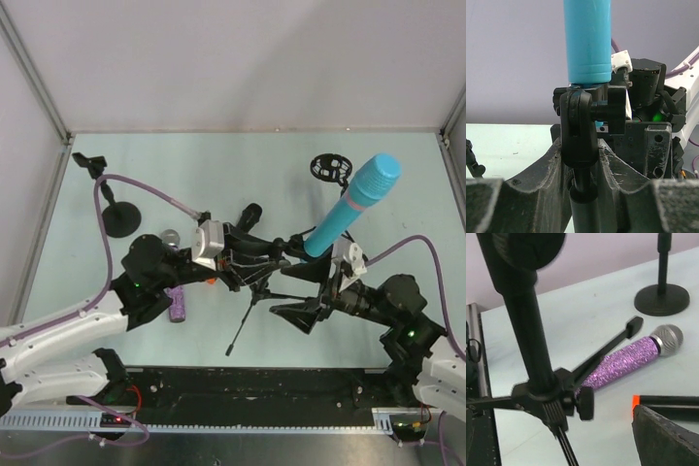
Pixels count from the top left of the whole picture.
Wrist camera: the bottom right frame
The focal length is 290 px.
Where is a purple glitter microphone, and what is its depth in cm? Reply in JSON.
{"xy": [632, 357], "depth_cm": 45.3}
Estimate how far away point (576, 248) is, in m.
0.75
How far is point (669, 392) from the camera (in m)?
0.43
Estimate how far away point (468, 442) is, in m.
0.14
